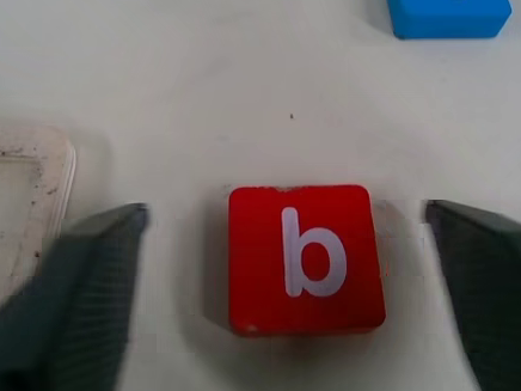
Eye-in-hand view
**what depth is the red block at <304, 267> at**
0.097 m

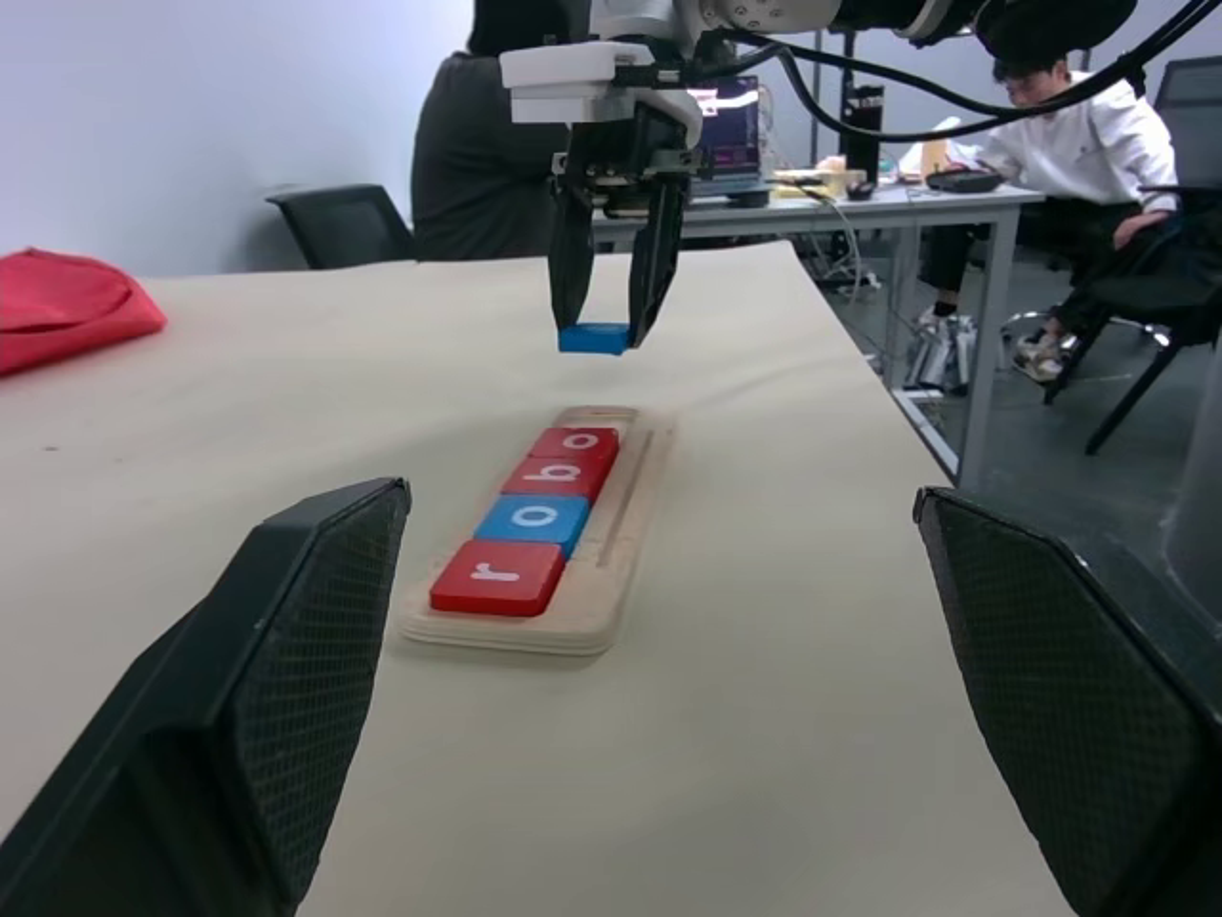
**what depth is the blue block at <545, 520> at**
0.224 m

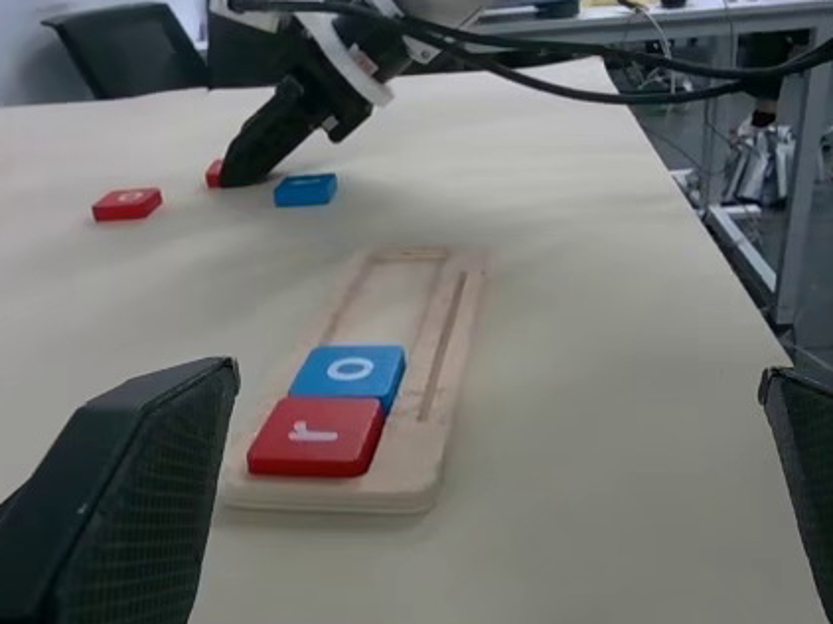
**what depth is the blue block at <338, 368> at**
0.224 m

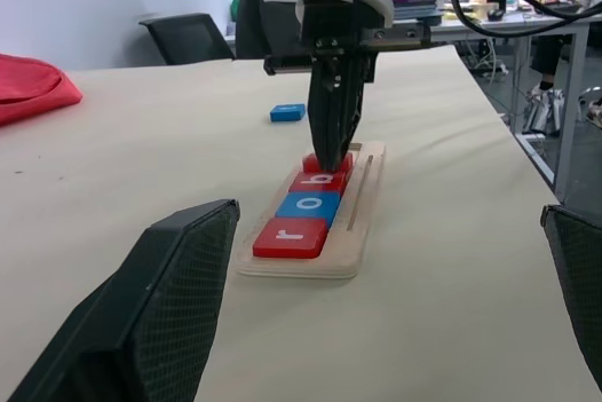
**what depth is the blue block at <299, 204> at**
0.231 m

